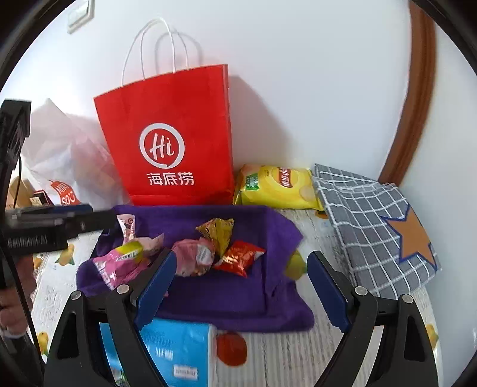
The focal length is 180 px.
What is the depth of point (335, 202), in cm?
31.4
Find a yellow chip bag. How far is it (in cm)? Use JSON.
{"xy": [277, 187], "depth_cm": 36.3}
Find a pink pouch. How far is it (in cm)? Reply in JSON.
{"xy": [193, 259], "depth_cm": 24.4}
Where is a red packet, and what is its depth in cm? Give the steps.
Pixel: (238, 257)
Edges: (227, 250), (249, 267)
Size in the image = √((249 − 227)² + (267 − 250)²) = 28 px
Physical size ≈ 4.3 cm
Depth = focal length × physical size ÷ size in the image = 180 × 4.3 ÷ 28 = 27.6 cm
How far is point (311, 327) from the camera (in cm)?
19.8
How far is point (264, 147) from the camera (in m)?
0.40
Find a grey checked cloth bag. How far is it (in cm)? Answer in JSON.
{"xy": [375, 226], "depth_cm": 30.7}
